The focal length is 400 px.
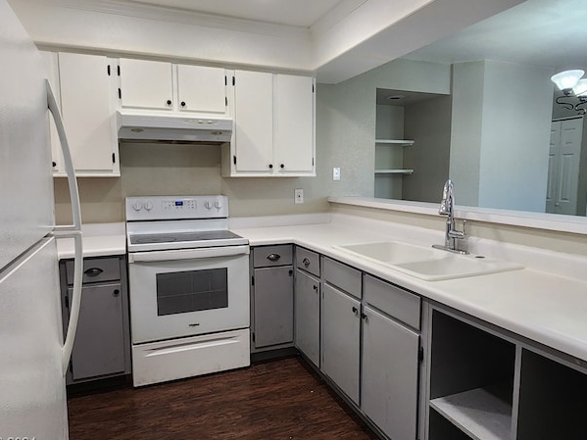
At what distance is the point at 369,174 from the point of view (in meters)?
3.62

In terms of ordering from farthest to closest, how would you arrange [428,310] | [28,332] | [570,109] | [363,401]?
[570,109]
[363,401]
[428,310]
[28,332]

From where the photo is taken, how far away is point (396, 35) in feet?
7.53

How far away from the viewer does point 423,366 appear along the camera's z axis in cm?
156

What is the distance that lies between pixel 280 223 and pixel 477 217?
1.68 metres

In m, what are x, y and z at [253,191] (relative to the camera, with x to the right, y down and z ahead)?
(-0.32, -0.23, 3.22)

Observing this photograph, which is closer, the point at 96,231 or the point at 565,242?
the point at 565,242

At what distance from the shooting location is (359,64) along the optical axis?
112 inches

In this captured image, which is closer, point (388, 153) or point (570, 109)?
point (388, 153)

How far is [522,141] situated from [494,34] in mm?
1409

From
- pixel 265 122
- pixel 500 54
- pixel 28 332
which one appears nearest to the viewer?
pixel 28 332

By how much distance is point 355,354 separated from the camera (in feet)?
6.68

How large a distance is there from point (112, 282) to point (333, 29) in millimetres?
2178

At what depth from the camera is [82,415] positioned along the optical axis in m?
2.16

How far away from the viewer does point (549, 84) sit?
437cm

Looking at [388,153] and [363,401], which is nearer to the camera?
[363,401]

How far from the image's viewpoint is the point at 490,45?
3.54 metres

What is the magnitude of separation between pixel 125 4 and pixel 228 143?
1.08 m

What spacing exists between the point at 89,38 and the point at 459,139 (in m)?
3.35

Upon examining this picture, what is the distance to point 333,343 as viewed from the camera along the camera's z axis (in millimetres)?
2260

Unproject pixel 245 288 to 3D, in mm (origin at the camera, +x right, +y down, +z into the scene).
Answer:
(-317, 452, 2636)

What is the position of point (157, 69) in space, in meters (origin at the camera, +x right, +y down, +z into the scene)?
(-0.90, -0.99, 2.62)

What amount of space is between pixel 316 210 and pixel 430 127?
1.76m
